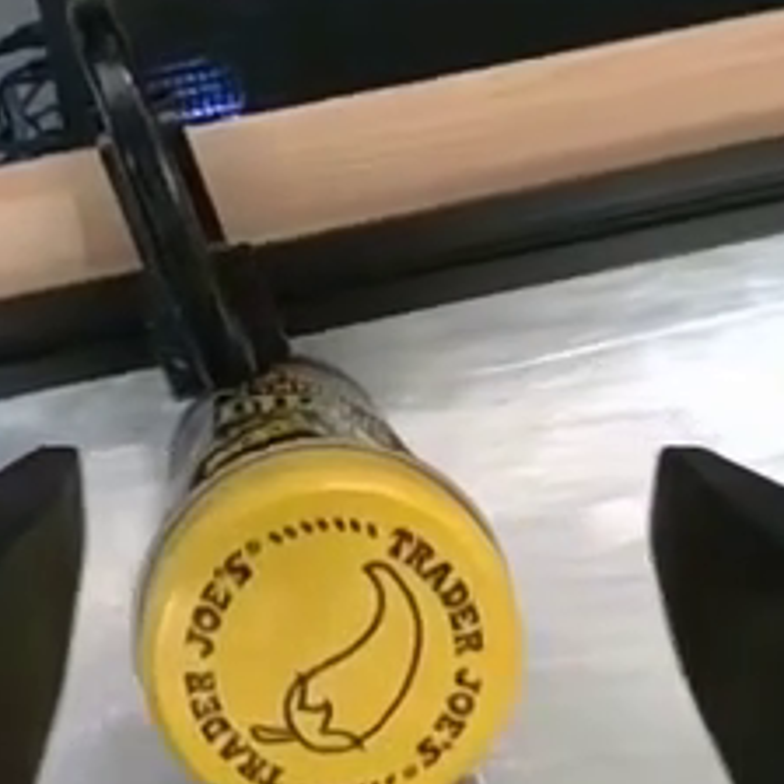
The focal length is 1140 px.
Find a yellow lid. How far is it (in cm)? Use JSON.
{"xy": [327, 614], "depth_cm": 13.4}
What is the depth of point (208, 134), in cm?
23.7
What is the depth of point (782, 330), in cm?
25.1
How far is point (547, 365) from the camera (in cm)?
24.9
